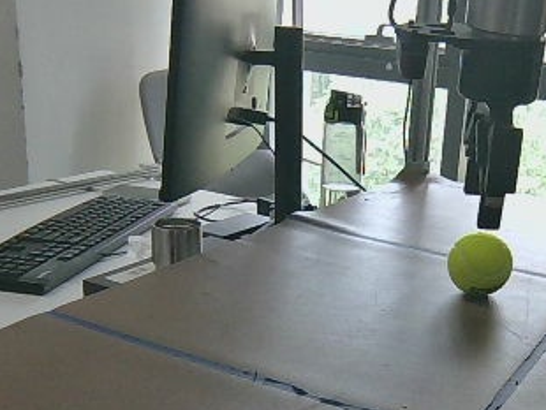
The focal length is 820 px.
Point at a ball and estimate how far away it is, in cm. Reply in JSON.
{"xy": [481, 261], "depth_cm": 82.8}
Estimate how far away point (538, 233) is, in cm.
111.3
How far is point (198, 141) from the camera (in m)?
1.042
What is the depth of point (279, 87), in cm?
113.8
